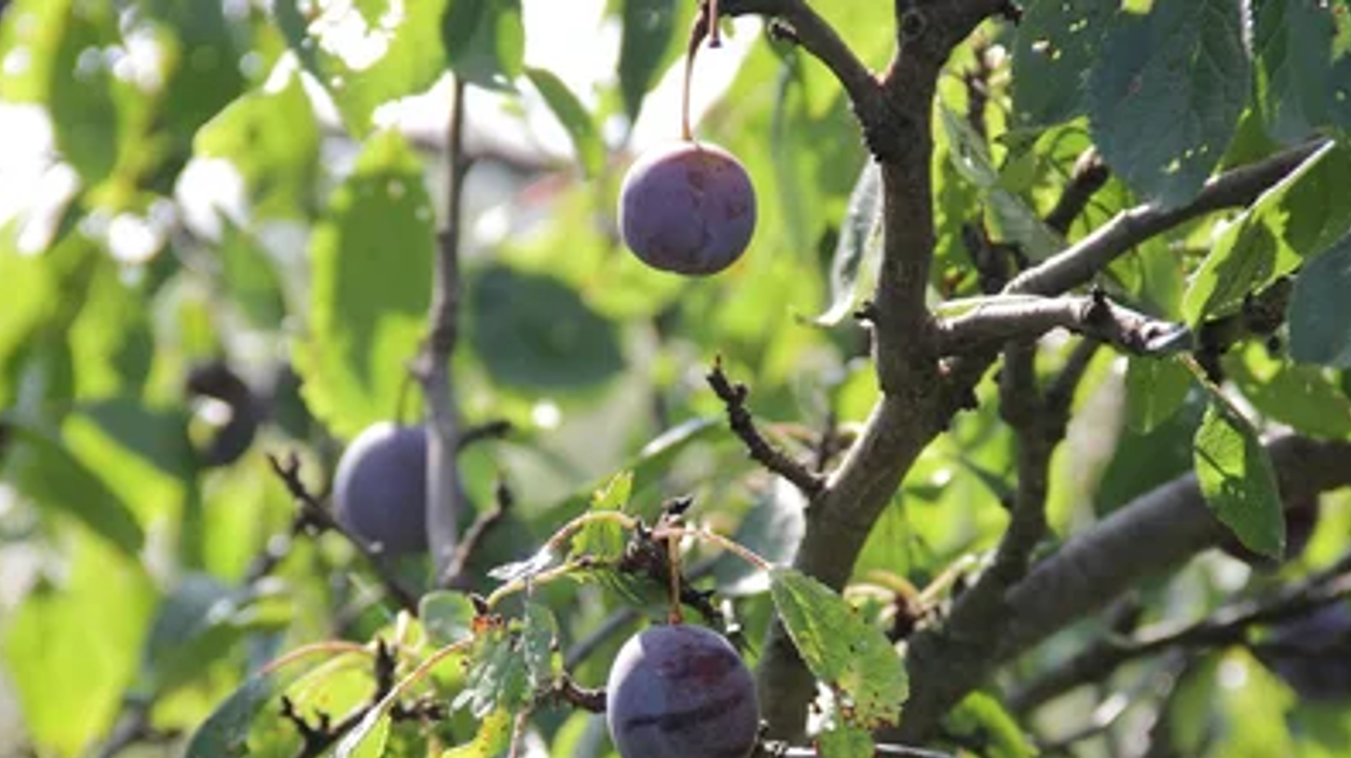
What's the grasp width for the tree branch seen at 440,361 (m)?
0.007 m

